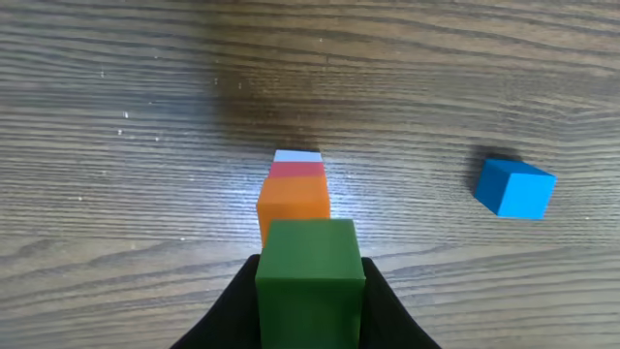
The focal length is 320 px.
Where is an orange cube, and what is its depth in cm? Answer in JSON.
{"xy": [294, 206], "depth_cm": 12.0}
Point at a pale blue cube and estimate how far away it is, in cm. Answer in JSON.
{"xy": [297, 154], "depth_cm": 17.5}
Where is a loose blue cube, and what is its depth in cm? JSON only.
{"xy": [514, 186], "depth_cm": 16.9}
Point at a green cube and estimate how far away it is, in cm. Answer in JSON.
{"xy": [310, 267], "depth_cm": 8.2}
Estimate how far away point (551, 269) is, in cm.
22.0
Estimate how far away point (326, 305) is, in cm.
8.1
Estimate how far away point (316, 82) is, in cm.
17.4
